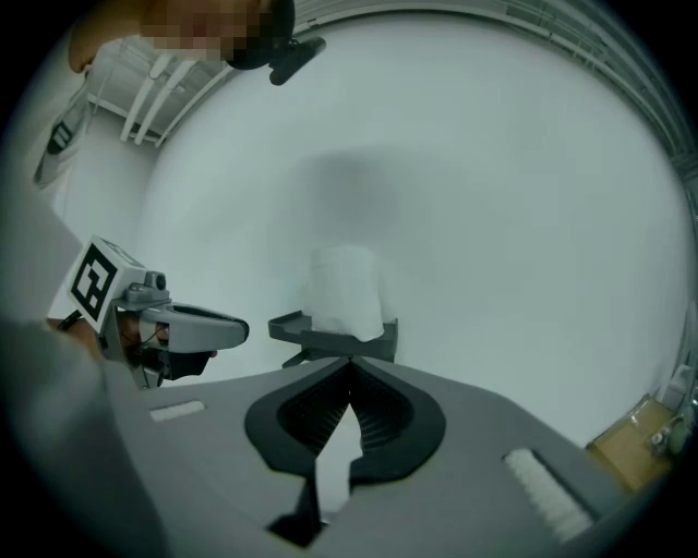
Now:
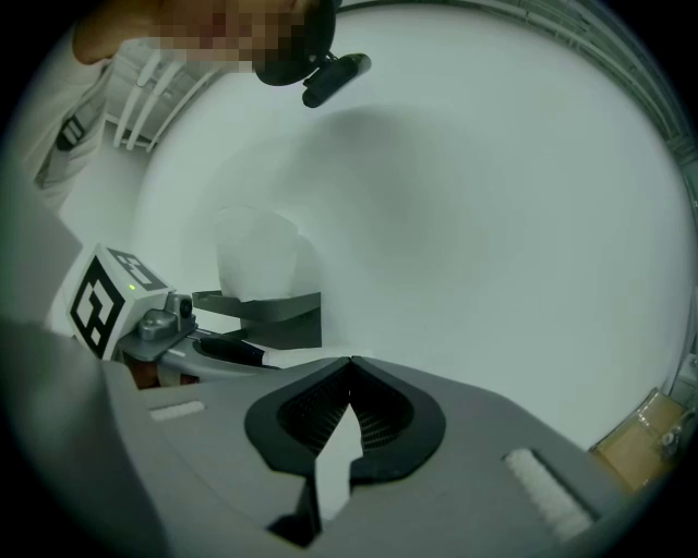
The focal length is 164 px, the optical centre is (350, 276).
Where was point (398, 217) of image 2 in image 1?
[467, 255]
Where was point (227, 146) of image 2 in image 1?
[268, 151]
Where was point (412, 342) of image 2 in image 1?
[470, 355]
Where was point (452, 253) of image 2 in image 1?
[504, 287]
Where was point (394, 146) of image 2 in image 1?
[462, 187]
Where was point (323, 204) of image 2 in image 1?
[400, 235]
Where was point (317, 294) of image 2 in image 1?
[396, 319]
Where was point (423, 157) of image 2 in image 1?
[486, 201]
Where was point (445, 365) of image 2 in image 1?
[491, 371]
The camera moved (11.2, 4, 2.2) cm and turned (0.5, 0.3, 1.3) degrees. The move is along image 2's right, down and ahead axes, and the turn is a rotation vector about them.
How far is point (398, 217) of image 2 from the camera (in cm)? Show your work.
Match in image 1: (467, 255)
Lens distortion: too large to triangulate
Depth by eye ≈ 19.3 cm
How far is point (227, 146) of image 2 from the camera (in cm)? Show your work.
Match in image 1: (268, 151)
Lens distortion: too large to triangulate
Depth by eye ≈ 30.4 cm
